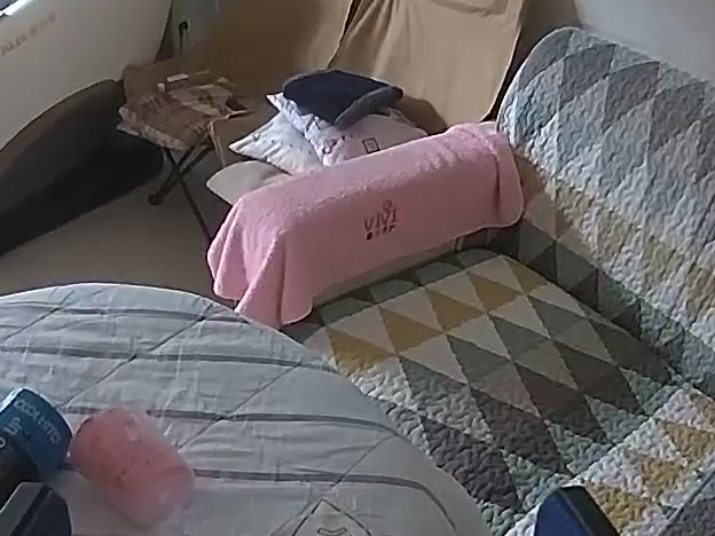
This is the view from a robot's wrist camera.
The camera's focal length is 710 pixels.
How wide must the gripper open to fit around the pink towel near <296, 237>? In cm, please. 19.8 cm
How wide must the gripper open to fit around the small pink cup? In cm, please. 5.8 cm
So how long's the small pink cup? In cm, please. 8.9 cm
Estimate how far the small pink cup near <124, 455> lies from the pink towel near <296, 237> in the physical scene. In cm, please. 70.1 cm
